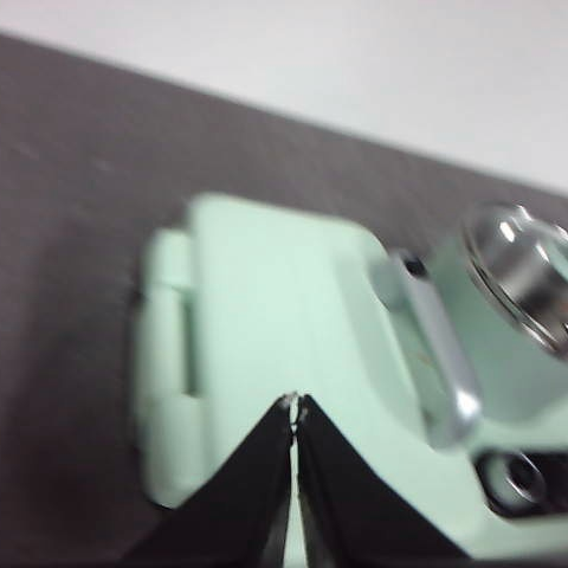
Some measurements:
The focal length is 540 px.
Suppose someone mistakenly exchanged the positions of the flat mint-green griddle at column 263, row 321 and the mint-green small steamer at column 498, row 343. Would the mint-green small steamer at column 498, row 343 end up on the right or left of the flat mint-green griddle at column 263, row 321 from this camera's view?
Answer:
Left
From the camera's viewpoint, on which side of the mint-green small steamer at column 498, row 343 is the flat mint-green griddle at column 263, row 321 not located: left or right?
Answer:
Right
